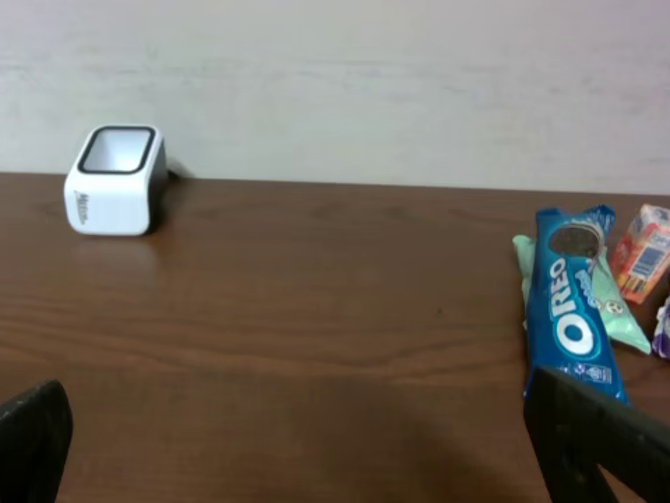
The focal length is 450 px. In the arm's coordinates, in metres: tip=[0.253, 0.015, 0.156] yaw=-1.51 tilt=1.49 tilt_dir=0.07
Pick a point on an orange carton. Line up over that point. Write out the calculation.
Orange carton: at (656, 238)
Going straight down, the gripper lands: below the picture
Gap right in the picture ≈ 0.304 m
Gap up in the picture ≈ 0.268 m
Picture right, in the arm's axes = (cos(yaw), sin(yaw)) = (cos(-1.51), sin(-1.51)) = (0.061, -0.998)
Picture up, in the arm's axes = (-sin(yaw), cos(yaw)) = (0.998, 0.061)
Move = gap right × picture right + gap up × picture up = 0.304 × (0.061, -0.998) + 0.268 × (0.998, 0.061) = (0.286, -0.287) m
New position = tip + move = (0.253, 0.015) + (0.286, -0.287) = (0.539, -0.272) m
Distance to move = √(0.286² + (-0.287)²) = 0.405 m
Lined up to begin with (within 0.02 m)? 0.405 ≥ 0.02, so no
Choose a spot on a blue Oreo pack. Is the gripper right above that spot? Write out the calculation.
Blue Oreo pack: at (568, 347)
Going straight down, the gripper lands: below the picture
Gap right in the picture ≈ 0.186 m
Gap up in the picture ≈ 0.167 m
Picture right, in the arm's axes = (cos(yaw), sin(yaw)) = (cos(-1.51), sin(-1.51)) = (0.061, -0.998)
Picture up, in the arm's axes = (-sin(yaw), cos(yaw)) = (0.998, 0.061)
Move = gap right × picture right + gap up × picture up = 0.186 × (0.061, -0.998) + 0.167 × (0.998, 0.061) = (0.178, -0.175) m
New position = tip + move = (0.253, 0.015) + (0.178, -0.175) = (0.431, -0.160) m
Distance to move = √(0.178² + (-0.175)²) = 0.250 m
Lined up (within 0.02 m)? 0.250 ≥ 0.02, so no
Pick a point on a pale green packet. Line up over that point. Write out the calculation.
Pale green packet: at (621, 327)
Going straight down, the gripper lands: below the picture
Gap right in the picture ≈ 0.249 m
Gap up in the picture ≈ 0.202 m
Picture right, in the arm's axes = (cos(yaw), sin(yaw)) = (cos(-1.51), sin(-1.51)) = (0.061, -0.998)
Picture up, in the arm's axes = (-sin(yaw), cos(yaw)) = (0.998, 0.061)
Move = gap right × picture right + gap up × picture up = 0.249 × (0.061, -0.998) + 0.202 × (0.998, 0.061) = (0.217, -0.236) m
New position = tip + move = (0.253, 0.015) + (0.217, -0.236) = (0.470, -0.221) m
Distance to move = √(0.217² + (-0.236)²) = 0.321 m
Lined up to begin with (within 0.02 m)? 0.321 ≥ 0.02, so no
